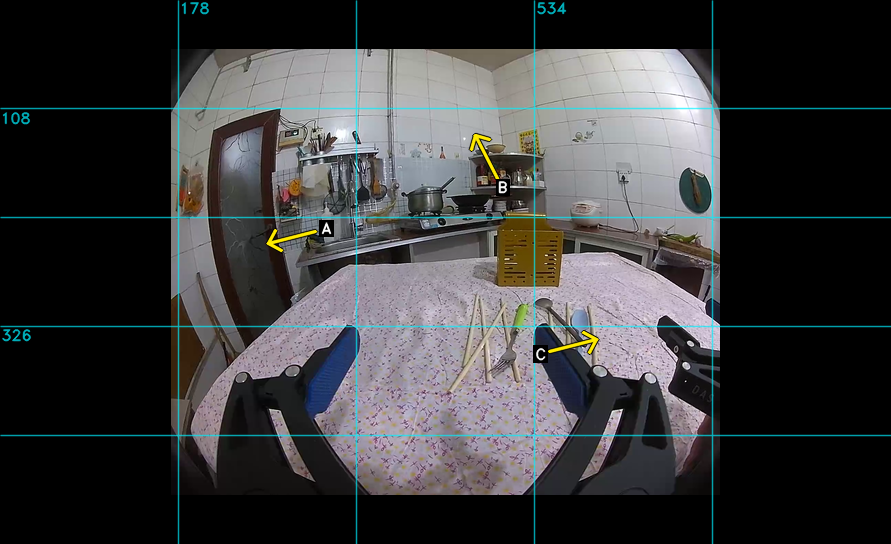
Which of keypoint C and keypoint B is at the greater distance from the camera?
Keypoint B
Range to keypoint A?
3.7 feet
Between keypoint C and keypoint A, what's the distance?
5.8 feet
